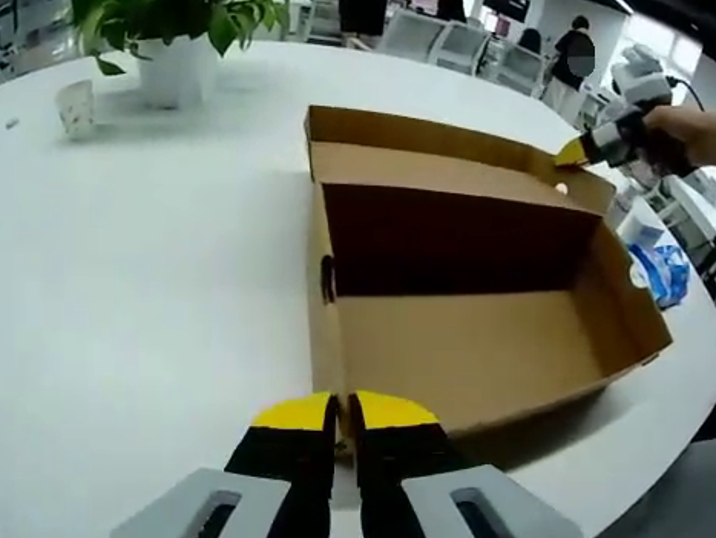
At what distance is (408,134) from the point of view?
31.8 cm

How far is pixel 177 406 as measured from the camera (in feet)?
0.569

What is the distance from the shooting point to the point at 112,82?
0.483m

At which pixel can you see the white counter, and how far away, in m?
(89, 285), 0.205 m

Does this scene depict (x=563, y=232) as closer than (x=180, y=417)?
No

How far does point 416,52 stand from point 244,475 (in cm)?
235.2

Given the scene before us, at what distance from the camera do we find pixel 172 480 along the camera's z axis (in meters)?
0.142

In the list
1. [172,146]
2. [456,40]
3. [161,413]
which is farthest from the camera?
[456,40]

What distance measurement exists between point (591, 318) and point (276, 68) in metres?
0.736

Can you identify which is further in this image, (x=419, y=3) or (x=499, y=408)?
(x=419, y=3)

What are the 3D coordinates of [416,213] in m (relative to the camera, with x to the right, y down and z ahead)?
(0.041, -0.038, 0.220)

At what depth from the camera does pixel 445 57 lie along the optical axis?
7.155 feet

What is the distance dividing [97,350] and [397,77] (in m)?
0.814

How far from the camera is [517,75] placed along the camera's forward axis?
7.988 ft

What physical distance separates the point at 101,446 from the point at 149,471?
39 mm

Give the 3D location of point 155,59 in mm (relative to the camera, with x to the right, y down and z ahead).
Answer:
(-296, -304, 330)

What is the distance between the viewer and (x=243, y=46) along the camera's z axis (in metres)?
0.396

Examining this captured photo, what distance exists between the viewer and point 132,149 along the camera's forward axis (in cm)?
33.1
